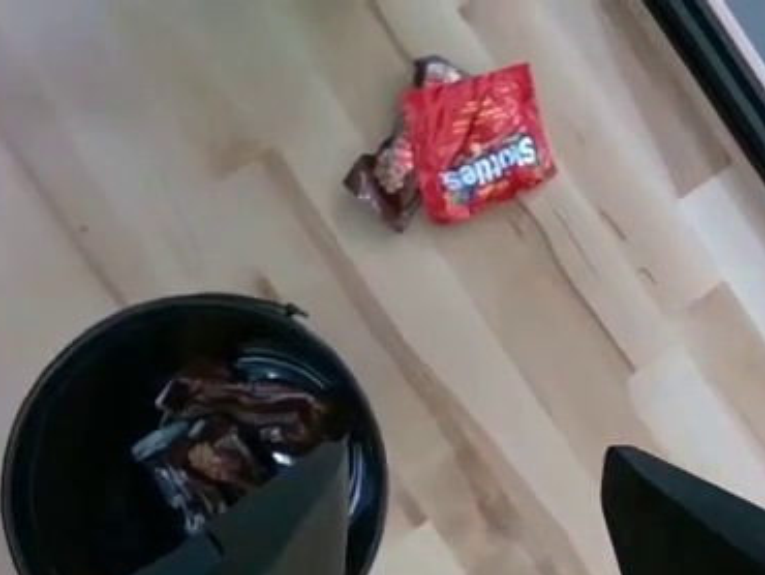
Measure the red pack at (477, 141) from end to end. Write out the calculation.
True span ≈ 6.6 cm
Edges: (461, 81), (494, 201)
Span in pixels = √((494 − 461)² + (201 − 81)²) = 124 px
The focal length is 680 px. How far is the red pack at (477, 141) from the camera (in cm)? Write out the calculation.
Distance from the camera = focal length × true span ÷ span in pixels = 680 × 6.6 ÷ 124 = 36.2 cm
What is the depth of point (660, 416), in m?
0.384
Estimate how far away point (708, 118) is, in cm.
39.4
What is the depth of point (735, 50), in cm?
37.8
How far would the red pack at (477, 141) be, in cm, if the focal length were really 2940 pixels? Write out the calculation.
Distance from the camera = focal length × true span ÷ span in pixels = 2940 × 6.6 ÷ 124 = 156.5 cm
